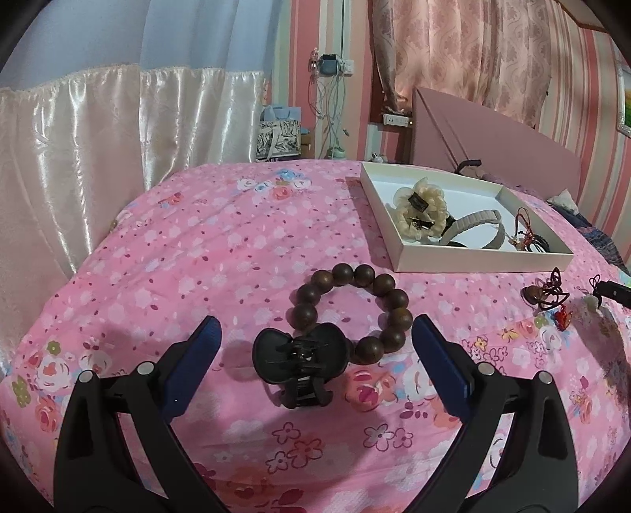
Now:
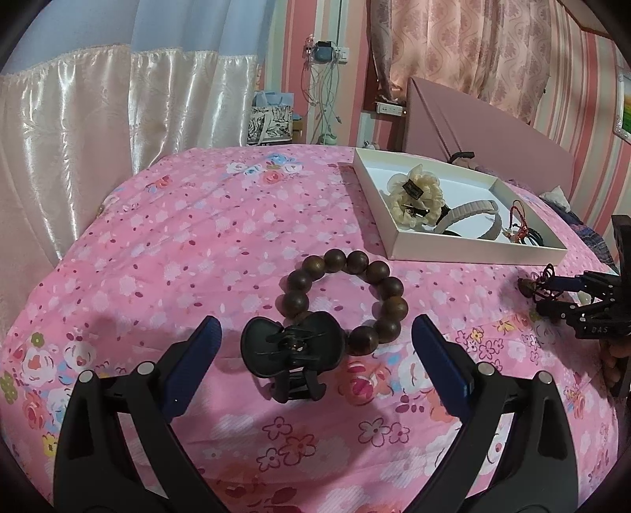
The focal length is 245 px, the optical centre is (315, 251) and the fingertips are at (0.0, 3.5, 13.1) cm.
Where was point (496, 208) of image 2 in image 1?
[499, 217]
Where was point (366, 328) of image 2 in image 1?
[372, 339]
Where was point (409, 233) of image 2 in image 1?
[414, 246]
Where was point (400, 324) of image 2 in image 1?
[404, 335]
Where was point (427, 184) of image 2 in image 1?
[432, 196]
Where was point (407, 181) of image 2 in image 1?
[412, 194]
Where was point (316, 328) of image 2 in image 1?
[323, 338]
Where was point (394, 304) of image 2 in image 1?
[399, 316]
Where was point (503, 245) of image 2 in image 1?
[508, 253]
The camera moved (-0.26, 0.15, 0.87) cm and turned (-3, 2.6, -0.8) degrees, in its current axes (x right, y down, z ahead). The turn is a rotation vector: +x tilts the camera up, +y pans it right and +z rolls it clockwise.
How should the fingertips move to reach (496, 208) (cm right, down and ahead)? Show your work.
Match in image 1: (499, 217)
Lens distortion: too large to triangulate
Depth ≈ 19.5 cm
Right of the camera ≈ 18.4 cm
Down from the camera ≈ -4.4 cm
From the fingertips = (right, down, depth) - fingertips = (18.4, -4.4, 19.5) - (0.0, 3.5, 13.1) = (18.4, -7.9, 6.4) cm
Would closing now pinch that exact spot? no
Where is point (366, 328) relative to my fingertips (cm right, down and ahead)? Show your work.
Match in image 1: (372, 339)
Lens distortion: small
Without the rotation = (372, 339) rotated by (3, -2.6, 0.8) degrees = (358, 325)
Shift in x = 358 - 366 = -8 px, too small to triangulate
Depth ≈ 14.6 cm
Right of the camera ≈ 3.2 cm
Down from the camera ≈ 4.9 cm
From the fingertips = (right, down, depth) - fingertips = (3.2, 4.9, 14.6) - (0.0, 3.5, 13.1) = (3.2, 1.4, 1.5) cm
Would closing now pinch that exact spot? maybe
